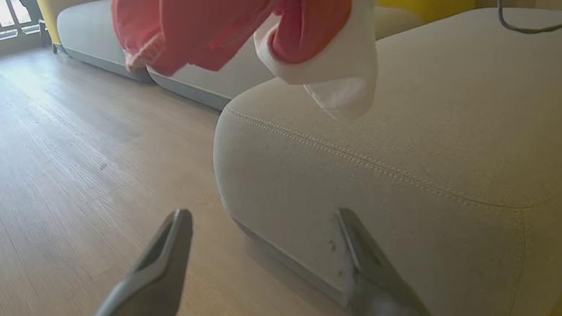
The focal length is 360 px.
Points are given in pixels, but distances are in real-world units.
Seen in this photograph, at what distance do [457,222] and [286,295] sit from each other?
408 mm

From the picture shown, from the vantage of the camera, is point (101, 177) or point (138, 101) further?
point (138, 101)

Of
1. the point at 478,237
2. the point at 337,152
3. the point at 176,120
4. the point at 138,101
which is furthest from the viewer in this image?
the point at 138,101

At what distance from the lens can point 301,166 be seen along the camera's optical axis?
0.517 metres

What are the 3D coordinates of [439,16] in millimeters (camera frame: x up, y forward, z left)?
(487, 1278, -543)

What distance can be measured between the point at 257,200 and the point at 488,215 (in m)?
0.358

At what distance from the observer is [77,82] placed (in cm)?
203.7

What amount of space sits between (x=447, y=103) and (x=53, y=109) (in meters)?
1.784

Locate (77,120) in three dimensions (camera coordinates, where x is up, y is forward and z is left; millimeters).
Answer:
(161, 1546, 879)

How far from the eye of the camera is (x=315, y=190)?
0.506 meters

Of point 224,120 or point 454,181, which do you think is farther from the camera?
point 224,120

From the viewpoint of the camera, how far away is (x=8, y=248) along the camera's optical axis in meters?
0.855

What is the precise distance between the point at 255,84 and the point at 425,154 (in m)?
0.846

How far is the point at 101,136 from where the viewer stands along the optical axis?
1.392m

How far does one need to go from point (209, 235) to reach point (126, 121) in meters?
0.860

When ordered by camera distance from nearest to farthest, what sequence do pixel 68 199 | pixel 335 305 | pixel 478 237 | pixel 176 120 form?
1. pixel 478 237
2. pixel 335 305
3. pixel 68 199
4. pixel 176 120

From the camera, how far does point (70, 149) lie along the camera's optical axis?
51.47 inches

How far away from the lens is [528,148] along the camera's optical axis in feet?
1.349

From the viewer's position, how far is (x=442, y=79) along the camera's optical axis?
56.7cm

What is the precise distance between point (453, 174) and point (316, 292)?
0.400 m

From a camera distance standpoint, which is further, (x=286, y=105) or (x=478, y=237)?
(x=286, y=105)

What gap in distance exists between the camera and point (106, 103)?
170.3 cm

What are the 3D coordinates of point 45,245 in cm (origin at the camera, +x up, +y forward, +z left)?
(-21.4, 86.1, 58.1)
